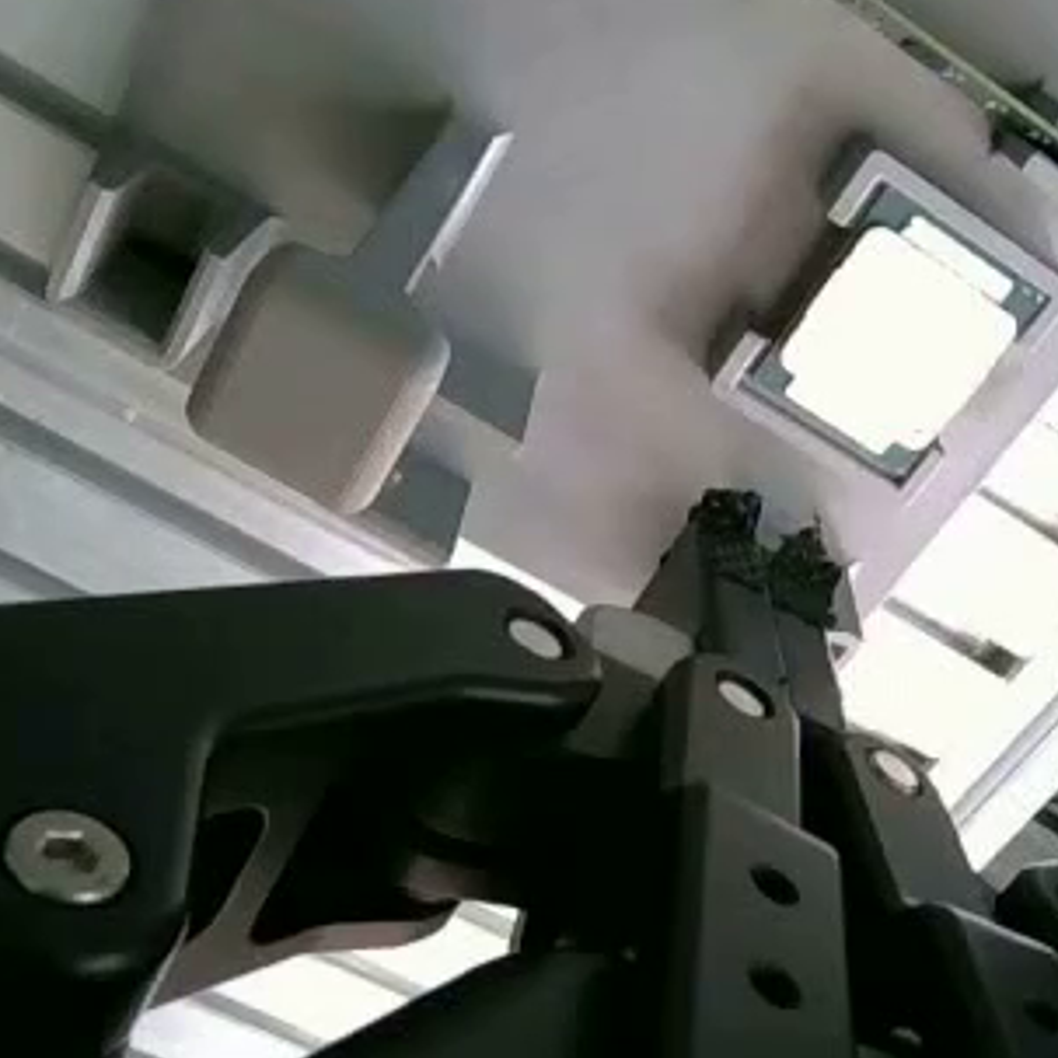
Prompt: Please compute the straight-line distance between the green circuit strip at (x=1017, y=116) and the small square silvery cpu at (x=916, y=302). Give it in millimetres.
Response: 43 mm

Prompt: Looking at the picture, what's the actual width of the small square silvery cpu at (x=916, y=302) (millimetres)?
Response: 47 mm

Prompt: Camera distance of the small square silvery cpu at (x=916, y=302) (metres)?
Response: 0.308 m

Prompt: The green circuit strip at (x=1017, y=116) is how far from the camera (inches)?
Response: 11.2 in

